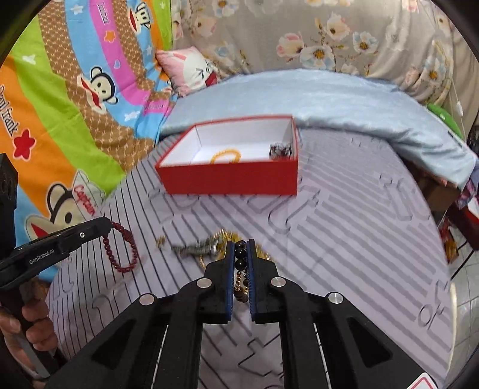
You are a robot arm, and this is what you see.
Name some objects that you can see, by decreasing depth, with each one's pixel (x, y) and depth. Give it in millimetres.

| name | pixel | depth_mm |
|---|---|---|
| pink cat pillow | [188, 71] | 829 |
| red box | [230, 156] | 383 |
| yellow bracelet | [237, 154] | 380 |

